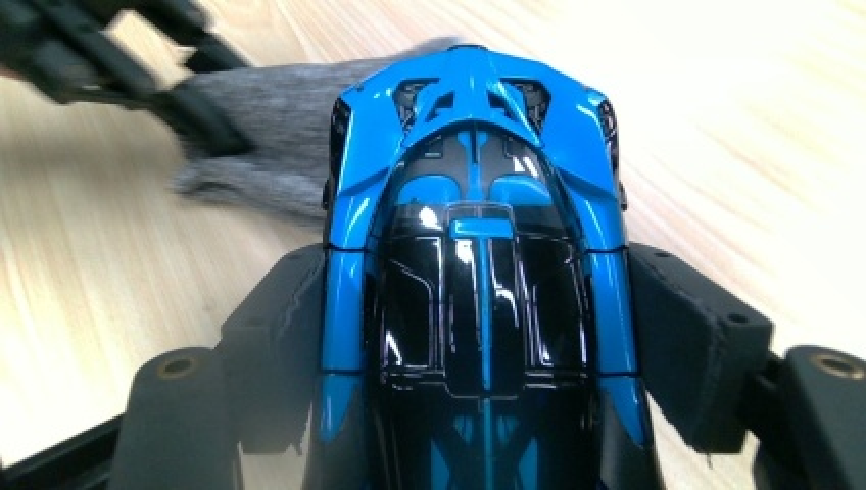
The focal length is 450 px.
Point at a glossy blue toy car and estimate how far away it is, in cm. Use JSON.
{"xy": [483, 395], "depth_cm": 7.4}
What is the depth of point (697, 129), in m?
0.236
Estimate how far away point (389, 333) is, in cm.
7.8
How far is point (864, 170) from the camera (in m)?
0.220
